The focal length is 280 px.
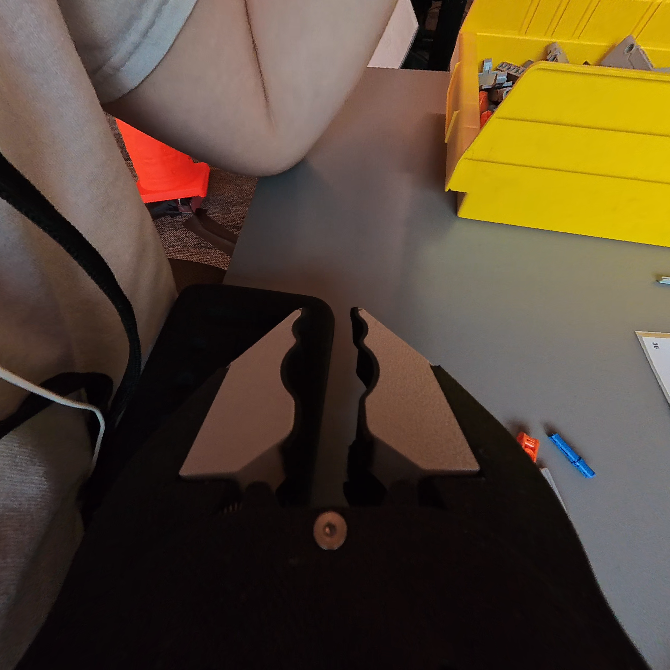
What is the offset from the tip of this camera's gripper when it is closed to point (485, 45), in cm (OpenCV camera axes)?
(14.6, -26.5, 11.7)

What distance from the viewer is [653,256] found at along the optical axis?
21.3cm

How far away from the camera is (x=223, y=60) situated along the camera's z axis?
168mm

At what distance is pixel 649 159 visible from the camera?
16.1cm

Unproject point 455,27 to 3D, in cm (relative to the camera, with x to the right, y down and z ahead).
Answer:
(45.9, -116.5, 106.6)

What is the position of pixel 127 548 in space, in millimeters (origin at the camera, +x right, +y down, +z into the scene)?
(-38, 39, 51)

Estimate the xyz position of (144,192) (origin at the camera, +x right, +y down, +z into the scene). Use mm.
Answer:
(-748, -562, 1105)

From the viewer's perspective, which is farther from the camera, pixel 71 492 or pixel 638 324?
pixel 638 324

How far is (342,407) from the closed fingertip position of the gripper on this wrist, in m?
0.056

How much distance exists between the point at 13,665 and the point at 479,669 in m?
0.160

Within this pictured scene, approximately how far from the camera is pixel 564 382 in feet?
0.558

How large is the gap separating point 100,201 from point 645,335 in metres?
0.323

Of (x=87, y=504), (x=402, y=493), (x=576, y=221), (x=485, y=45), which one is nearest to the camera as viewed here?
(x=402, y=493)

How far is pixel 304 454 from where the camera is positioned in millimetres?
141

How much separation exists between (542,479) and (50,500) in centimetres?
16.3

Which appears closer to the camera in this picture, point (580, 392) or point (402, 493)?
point (402, 493)

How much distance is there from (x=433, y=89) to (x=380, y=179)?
167mm

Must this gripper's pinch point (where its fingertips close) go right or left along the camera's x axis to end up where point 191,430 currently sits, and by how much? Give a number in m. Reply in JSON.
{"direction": "left", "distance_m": 0.036}

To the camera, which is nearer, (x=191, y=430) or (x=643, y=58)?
(x=191, y=430)

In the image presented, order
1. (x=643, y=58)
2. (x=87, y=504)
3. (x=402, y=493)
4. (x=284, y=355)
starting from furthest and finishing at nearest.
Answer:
(x=643, y=58) > (x=87, y=504) > (x=284, y=355) > (x=402, y=493)

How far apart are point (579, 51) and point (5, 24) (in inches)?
16.11

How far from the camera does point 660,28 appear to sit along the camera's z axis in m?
0.242

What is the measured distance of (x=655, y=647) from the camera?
119 mm

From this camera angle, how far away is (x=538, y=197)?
0.648ft

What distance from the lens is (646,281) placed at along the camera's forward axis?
20.3cm

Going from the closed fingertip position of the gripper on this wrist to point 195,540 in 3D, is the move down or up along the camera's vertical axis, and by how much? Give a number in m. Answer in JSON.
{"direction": "down", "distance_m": 0.049}

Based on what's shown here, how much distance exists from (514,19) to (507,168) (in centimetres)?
19.7
